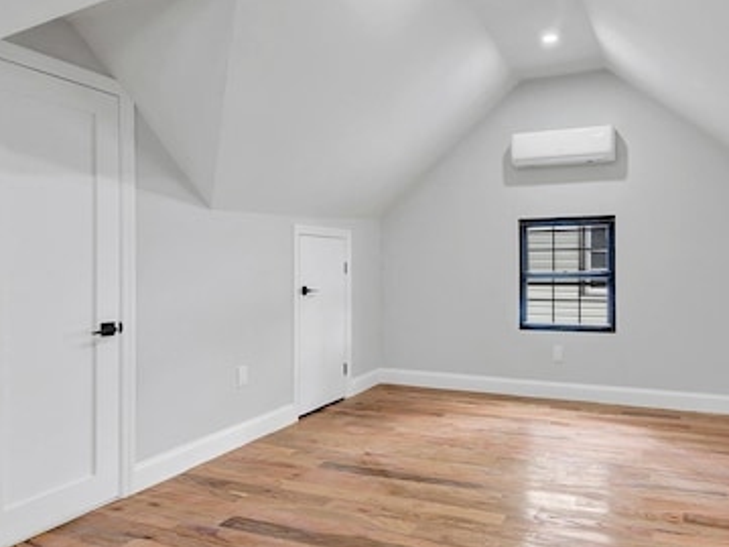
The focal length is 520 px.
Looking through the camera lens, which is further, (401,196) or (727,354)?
(401,196)

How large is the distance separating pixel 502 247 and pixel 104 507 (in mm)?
3277

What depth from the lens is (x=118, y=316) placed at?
114 inches

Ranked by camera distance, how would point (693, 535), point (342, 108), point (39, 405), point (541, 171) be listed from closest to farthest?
point (693, 535) → point (39, 405) → point (342, 108) → point (541, 171)

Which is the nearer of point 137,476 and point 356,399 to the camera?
point 137,476

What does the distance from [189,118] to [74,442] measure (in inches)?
64.8

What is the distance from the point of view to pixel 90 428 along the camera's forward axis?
111 inches

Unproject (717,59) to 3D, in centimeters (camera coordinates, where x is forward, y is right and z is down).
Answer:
(228, 180, -109)

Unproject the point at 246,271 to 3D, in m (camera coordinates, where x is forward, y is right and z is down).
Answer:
(3.67, -0.72, -0.02)

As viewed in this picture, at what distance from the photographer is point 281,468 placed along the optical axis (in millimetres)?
3175

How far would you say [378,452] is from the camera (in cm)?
331

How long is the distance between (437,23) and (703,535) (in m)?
3.12

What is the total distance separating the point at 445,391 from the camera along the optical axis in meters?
4.73

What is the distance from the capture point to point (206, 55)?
2.54m

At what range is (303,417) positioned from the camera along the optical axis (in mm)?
4147

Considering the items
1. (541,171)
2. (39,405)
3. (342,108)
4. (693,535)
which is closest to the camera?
(693,535)

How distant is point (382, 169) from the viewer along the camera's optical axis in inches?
168

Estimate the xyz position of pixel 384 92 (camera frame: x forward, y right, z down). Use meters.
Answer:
(3.44, 0.17, -1.20)

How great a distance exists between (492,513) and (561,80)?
353 cm

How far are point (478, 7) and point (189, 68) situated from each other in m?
1.80

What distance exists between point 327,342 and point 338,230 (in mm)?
940

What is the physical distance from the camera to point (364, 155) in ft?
12.8

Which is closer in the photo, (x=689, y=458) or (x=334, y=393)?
(x=689, y=458)
